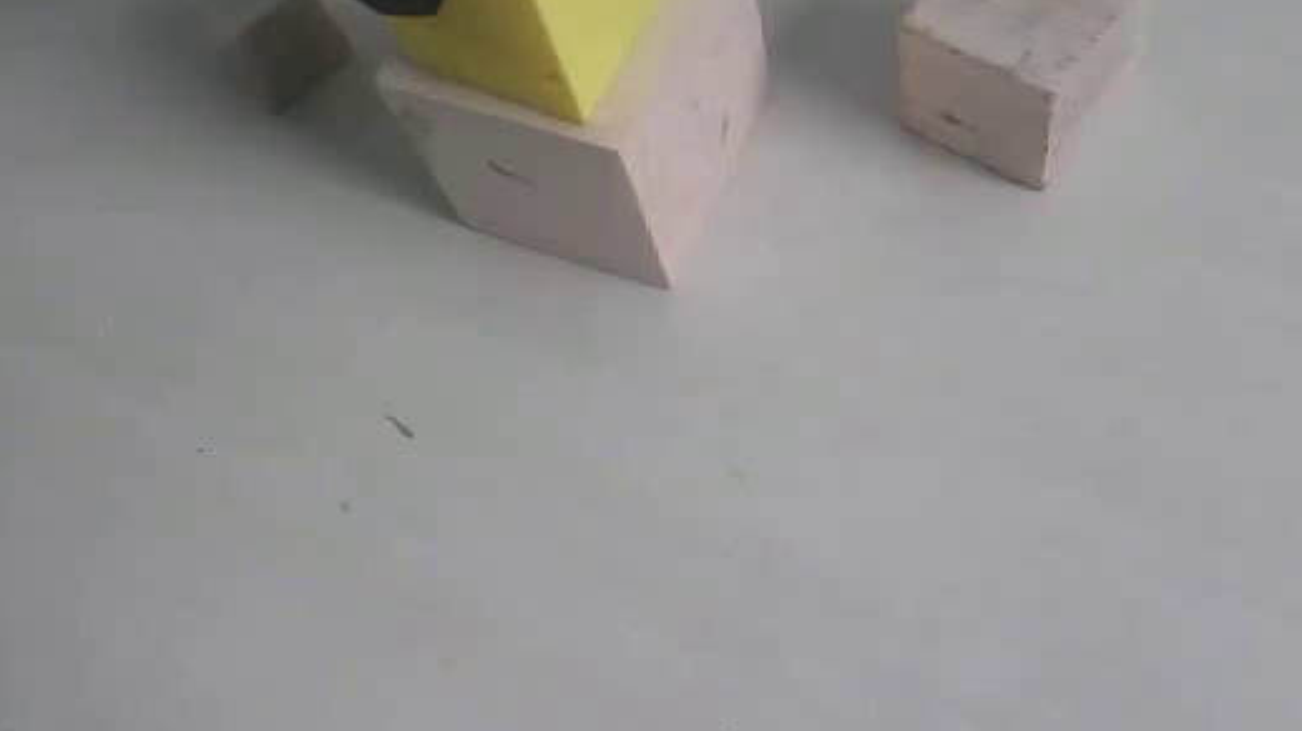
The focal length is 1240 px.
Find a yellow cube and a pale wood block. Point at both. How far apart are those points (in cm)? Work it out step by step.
Yellow cube: at (539, 38), depth ≈ 30.7 cm
Pale wood block: at (1006, 56), depth ≈ 33.6 cm
Gap across the image ≈ 12.5 cm
Depth gap = 33.6 - 30.7 = 2.9 cm
Total distance = √(gap across the image² + depth gap²) = √(12.5² + 2.9²) = 12.8 cm
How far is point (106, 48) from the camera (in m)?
0.505
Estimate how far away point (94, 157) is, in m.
0.490
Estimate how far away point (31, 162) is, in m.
0.499
